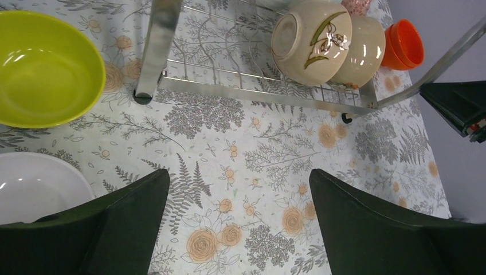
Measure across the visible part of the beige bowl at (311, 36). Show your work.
Actual size ~ 10.2 cm
Edge pixels: (273, 33), (347, 50)
Size in pixels = sqrt((347 - 273)**2 + (50 - 33)**2) = 76 px
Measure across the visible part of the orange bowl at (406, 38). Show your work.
Actual size ~ 11.0 cm
Edge pixels: (398, 22), (417, 66)
Size in pixels = sqrt((417 - 398)**2 + (66 - 22)**2) = 48 px
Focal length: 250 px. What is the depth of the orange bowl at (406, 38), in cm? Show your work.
Depth = focal length * actual size / size in pixels = 250 * 11.0 / 48 = 57.3 cm
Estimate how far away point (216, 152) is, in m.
0.344
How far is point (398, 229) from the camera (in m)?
0.066
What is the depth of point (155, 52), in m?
0.214
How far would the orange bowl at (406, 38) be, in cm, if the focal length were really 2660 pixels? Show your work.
Depth = focal length * actual size / size in pixels = 2660 * 11.0 / 48 = 609.6 cm
